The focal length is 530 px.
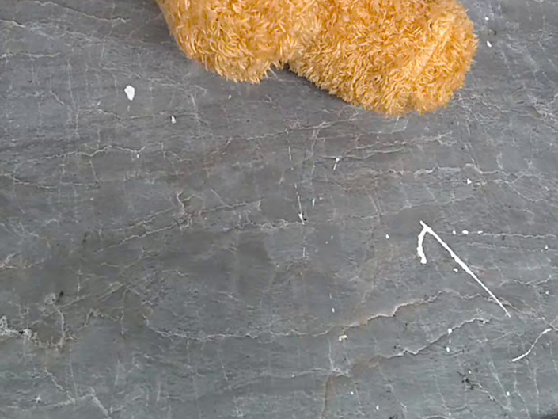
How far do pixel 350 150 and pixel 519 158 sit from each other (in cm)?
11.5

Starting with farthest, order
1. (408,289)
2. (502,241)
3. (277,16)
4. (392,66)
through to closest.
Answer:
(502,241) > (408,289) > (392,66) > (277,16)

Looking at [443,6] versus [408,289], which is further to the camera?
[408,289]

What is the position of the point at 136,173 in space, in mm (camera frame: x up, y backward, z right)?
(21, -317, -87)

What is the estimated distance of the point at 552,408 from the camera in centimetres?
29.9

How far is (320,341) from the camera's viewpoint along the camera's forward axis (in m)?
0.29

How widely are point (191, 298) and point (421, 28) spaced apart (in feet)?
0.61

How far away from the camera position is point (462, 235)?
1.088ft

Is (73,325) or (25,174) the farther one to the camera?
(25,174)

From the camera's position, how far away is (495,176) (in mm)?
351

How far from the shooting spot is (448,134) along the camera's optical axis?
1.178ft

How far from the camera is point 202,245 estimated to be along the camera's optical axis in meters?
0.31

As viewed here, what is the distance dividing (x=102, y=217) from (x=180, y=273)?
56 millimetres

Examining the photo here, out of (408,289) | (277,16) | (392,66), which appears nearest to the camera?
(277,16)

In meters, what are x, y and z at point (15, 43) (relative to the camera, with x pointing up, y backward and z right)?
(0.104, -0.341, -0.177)

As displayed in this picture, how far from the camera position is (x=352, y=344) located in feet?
0.97

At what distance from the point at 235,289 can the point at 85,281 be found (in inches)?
3.26

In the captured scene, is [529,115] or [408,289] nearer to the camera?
[408,289]

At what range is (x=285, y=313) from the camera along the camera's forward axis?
298 millimetres

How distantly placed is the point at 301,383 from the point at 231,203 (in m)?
0.10

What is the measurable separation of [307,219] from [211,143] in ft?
0.25

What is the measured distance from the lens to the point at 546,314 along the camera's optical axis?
12.58 inches

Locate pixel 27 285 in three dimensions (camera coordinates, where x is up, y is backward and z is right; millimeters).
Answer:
(-38, -284, -137)
